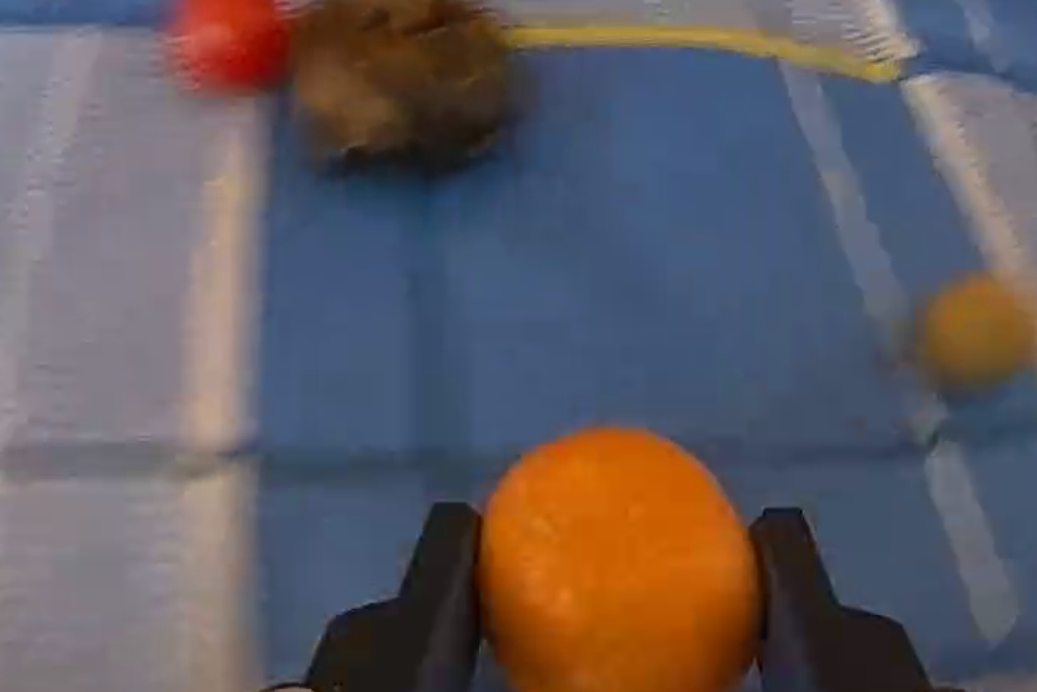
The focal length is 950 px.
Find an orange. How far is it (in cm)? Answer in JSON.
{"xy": [612, 604], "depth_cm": 10.1}
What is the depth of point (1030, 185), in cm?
23.4
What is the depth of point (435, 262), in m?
0.17
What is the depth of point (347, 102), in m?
0.17
